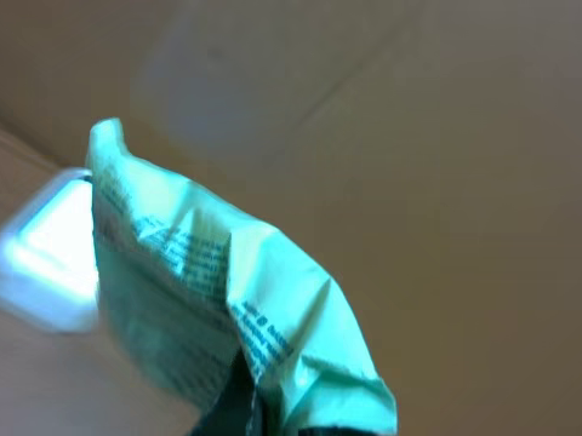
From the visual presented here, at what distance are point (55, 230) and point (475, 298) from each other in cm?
48.6

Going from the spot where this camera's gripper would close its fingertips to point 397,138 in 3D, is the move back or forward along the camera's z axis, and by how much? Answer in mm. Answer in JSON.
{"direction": "forward", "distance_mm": 282}

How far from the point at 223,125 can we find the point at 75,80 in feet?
0.565

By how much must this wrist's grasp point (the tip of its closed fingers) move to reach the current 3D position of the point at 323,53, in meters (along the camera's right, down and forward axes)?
(0.031, -0.178, 0.249)

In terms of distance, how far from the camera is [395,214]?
43.0 cm

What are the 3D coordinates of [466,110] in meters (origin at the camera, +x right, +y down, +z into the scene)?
(0.153, -0.094, 0.347)

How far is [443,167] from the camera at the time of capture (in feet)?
1.263

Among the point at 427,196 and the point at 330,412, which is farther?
the point at 427,196

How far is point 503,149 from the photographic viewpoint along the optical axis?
36.1 centimetres

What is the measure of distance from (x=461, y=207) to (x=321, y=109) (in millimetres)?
175

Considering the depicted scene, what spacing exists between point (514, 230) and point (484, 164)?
0.089 meters

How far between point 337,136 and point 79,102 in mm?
293

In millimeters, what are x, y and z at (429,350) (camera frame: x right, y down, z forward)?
(194, 186, 554)

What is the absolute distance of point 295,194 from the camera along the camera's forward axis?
44.4cm

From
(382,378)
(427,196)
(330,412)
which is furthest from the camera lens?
(382,378)

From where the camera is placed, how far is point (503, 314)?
1.589ft

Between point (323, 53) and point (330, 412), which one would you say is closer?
point (330, 412)

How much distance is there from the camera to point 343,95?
362 millimetres

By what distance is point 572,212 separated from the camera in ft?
1.259

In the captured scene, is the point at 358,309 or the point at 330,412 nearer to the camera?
the point at 330,412

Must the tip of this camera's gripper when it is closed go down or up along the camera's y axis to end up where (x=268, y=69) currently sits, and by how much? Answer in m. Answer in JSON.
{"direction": "up", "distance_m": 0.172}

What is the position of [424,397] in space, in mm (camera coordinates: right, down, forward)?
(204, 275, 603)

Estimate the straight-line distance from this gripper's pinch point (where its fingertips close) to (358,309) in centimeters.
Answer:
46.1

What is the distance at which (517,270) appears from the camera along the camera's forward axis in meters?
0.440

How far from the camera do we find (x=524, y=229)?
40.7 cm

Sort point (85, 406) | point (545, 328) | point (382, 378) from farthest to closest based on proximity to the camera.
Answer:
point (382, 378), point (545, 328), point (85, 406)

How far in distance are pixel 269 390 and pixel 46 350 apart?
359 millimetres
